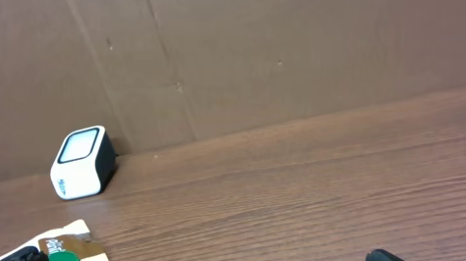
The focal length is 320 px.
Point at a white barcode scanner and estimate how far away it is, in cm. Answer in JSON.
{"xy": [83, 168], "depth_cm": 54.7}
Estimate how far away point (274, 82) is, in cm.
58.8
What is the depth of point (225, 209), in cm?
42.4
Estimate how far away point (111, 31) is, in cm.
58.6
